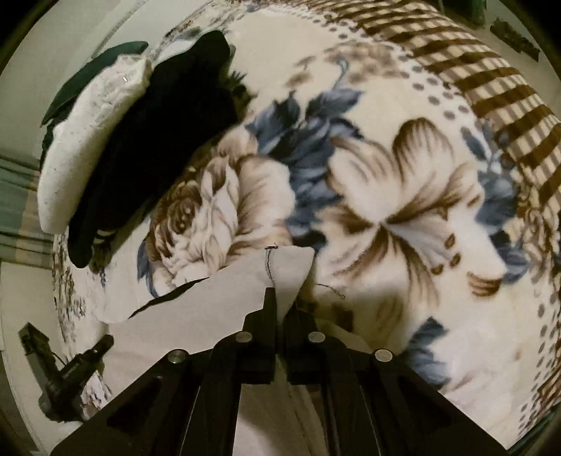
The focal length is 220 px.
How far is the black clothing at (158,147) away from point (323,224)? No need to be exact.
19 centimeters
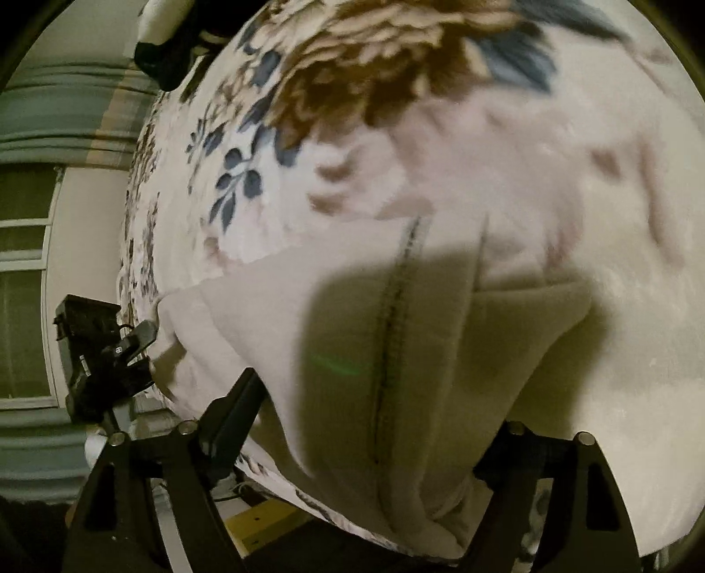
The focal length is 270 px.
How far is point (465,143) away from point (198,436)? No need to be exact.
13 centimeters
